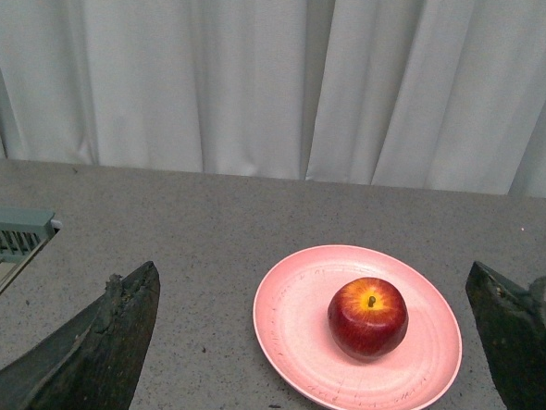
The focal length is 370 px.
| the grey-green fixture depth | 0.58 m |
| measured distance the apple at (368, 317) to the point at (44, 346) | 0.33 m |
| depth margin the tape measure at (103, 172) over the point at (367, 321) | no tape measure in view |
